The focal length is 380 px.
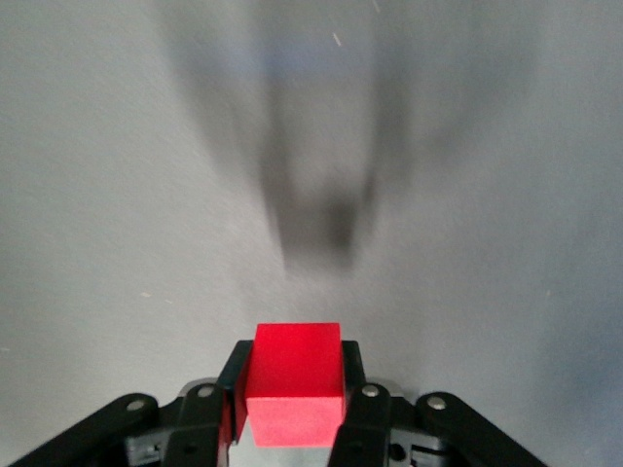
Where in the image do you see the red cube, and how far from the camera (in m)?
(294,385), 0.134 m

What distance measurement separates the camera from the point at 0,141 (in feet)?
0.546

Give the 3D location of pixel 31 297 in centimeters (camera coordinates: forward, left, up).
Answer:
(21.2, 16.1, -3.5)

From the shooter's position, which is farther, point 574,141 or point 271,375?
point 574,141

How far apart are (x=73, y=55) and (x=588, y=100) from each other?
0.214m

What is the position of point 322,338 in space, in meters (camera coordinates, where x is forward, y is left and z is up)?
(0.151, -0.003, -0.041)

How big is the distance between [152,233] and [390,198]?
0.122 metres

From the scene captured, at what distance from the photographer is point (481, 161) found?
173mm

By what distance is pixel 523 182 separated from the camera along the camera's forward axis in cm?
17.9

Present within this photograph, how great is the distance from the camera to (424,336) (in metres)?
0.240

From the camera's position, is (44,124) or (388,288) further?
(388,288)

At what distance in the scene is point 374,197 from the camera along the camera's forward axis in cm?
18.3

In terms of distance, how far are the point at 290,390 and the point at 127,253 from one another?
0.122m

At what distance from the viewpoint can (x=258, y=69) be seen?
0.152 m

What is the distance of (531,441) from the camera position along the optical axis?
302mm

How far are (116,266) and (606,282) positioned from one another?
0.276 meters

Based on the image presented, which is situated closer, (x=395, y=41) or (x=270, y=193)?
(x=395, y=41)

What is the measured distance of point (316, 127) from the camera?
6.48 inches
